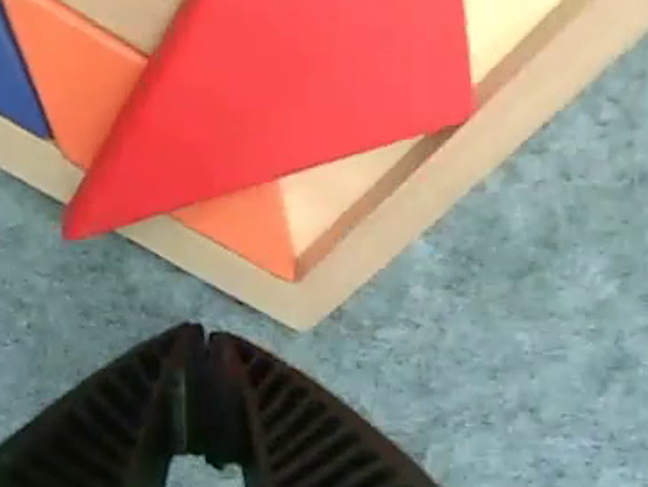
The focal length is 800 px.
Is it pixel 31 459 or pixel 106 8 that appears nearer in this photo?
pixel 31 459

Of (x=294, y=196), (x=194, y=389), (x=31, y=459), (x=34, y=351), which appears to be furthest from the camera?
(x=34, y=351)

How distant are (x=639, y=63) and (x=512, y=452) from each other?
10.2 cm

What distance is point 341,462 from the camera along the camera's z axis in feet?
0.314

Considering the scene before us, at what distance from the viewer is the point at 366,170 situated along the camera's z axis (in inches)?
5.59

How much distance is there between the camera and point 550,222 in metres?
0.155

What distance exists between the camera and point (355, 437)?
10.1cm

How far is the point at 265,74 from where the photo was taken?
4.70 inches

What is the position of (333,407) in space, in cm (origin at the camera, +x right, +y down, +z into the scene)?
(0.1, 2.1, 10.6)

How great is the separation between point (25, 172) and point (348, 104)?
0.058 meters

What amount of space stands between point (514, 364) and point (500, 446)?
0.029 m

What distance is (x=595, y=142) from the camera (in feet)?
0.473

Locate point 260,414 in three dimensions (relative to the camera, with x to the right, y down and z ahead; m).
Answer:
(-0.008, 0.022, 0.105)

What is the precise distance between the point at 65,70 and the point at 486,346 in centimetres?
10.4

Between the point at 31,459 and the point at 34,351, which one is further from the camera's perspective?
the point at 34,351

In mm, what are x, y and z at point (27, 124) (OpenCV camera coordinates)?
(-50, -20, 131)

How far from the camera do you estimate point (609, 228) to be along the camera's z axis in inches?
6.15

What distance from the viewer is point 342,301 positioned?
15.7 centimetres

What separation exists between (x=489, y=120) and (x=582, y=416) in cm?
8.9

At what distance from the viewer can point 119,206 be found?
13.2 cm

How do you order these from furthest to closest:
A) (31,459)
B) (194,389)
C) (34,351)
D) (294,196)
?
1. (34,351)
2. (294,196)
3. (194,389)
4. (31,459)

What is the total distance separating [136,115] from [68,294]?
6.0 cm
